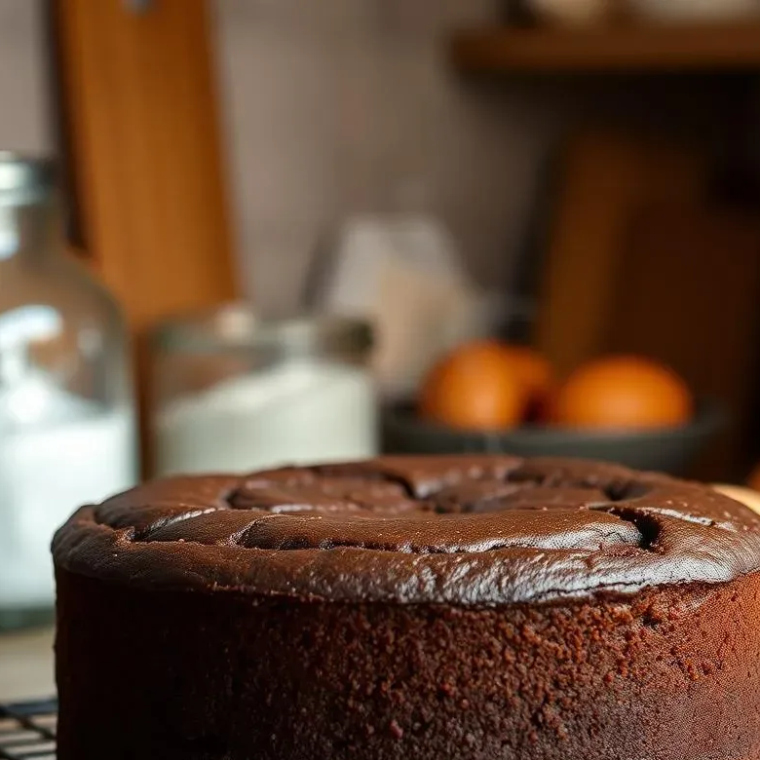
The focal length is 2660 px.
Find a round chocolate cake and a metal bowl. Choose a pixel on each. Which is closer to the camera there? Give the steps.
Round chocolate cake: pixel (423, 662), depth ≈ 77.9 cm
Metal bowl: pixel (558, 440), depth ≈ 113.9 cm
Depths: 77.9 < 113.9
Closer to the camera: round chocolate cake
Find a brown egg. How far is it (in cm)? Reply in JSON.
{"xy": [621, 397], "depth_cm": 115.8}
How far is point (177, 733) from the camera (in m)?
0.794
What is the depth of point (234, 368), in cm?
113.8
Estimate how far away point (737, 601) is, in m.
0.811
